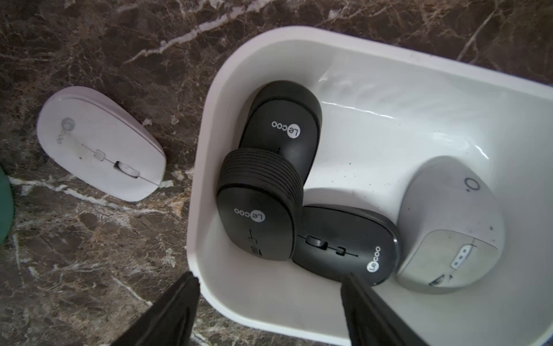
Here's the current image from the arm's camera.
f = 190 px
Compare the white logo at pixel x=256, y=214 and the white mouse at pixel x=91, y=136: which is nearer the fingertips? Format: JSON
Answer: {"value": "white logo"}
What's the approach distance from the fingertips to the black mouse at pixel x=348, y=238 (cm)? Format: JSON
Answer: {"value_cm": 5.3}
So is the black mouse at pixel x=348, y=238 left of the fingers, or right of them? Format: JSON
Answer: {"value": "right"}
